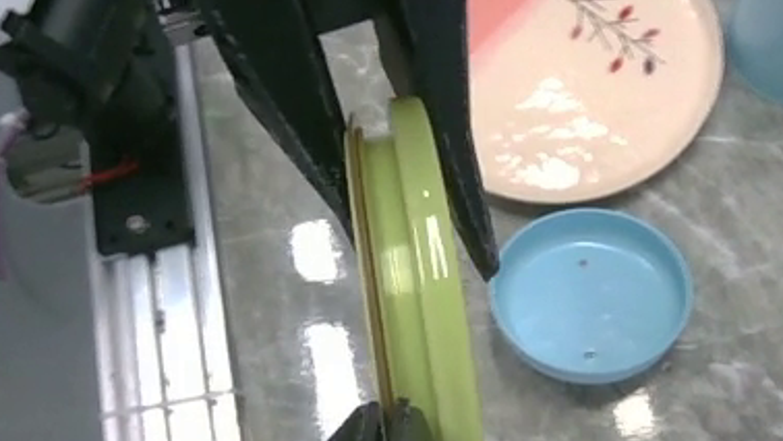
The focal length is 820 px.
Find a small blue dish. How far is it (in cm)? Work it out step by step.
Position in the image: (591, 286)
Endpoints: (491, 297), (690, 297)
Size in the image = 690 - 491 = 199 px
True size ≈ 11.3 cm
Depth = focal length * true size / size in the image = 820 * 11.3 / 199 = 46.6 cm
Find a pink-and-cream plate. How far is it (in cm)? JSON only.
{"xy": [595, 32], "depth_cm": 53.6}
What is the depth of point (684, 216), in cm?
50.0
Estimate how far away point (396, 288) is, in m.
0.149
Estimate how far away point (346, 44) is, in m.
0.576
